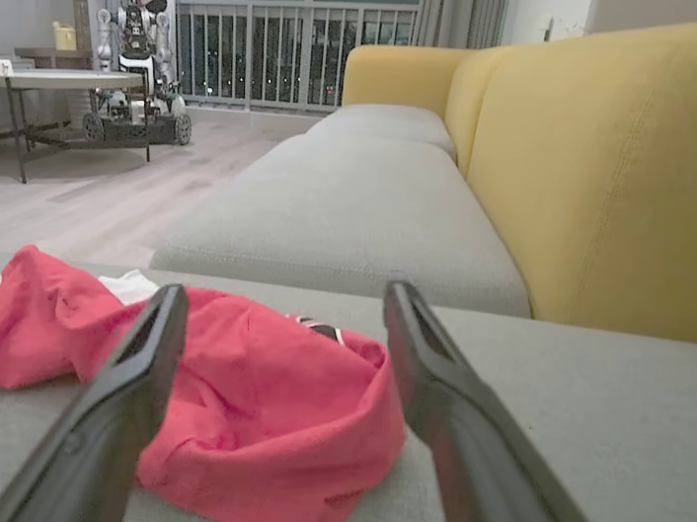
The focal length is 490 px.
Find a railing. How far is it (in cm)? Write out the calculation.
Pixel: (261, 49)
Edge pixels: (293, 108), (296, 1)
Apparent span = √((296 - 293)² + (108 - 1)²) = 107 px
Physical span ≈ 82.2 cm
Distance = focal length × physical span / apparent span = 490 × 82.2 / 107 = 376.4 cm
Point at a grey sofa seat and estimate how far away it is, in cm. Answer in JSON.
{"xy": [348, 214], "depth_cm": 78.3}
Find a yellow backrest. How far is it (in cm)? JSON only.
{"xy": [686, 155], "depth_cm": 50.3}
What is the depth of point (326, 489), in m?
0.24
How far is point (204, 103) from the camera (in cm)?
434.5
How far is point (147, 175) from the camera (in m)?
2.44
